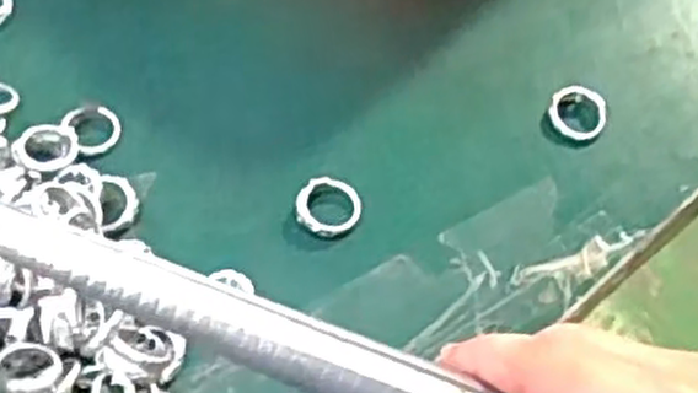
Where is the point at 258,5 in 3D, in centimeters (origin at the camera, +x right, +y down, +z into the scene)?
(-3.8, -8.1, 41.1)

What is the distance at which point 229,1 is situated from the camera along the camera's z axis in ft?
1.353

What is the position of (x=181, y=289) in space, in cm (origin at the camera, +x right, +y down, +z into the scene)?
(-4.3, 2.4, 24.8)

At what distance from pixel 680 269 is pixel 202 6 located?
2.800 ft

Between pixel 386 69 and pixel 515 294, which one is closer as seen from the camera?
pixel 515 294

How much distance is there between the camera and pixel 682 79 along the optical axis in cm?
38.3

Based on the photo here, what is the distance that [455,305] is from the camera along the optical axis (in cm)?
33.2

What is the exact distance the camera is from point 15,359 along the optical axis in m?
0.307

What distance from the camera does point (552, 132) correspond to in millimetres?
368

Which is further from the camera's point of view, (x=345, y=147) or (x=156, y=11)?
(x=156, y=11)

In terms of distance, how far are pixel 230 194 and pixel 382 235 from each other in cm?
5.9

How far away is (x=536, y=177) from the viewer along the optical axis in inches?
14.09

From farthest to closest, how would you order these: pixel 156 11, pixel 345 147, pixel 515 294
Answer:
pixel 156 11 > pixel 345 147 > pixel 515 294

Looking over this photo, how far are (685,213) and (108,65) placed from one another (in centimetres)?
22.9

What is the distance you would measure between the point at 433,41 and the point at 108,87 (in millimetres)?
131

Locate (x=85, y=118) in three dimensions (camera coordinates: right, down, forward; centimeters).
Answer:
(-10.1, -3.0, 37.2)

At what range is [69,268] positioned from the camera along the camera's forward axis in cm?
24.3

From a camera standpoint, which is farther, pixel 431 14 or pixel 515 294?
pixel 431 14

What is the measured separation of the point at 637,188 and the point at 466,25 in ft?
0.321

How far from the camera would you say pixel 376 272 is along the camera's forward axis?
33.9 cm

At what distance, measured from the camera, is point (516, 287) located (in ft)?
1.096

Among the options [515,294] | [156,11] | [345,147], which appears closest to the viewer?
[515,294]

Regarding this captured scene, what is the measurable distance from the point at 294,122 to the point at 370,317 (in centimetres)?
8.9
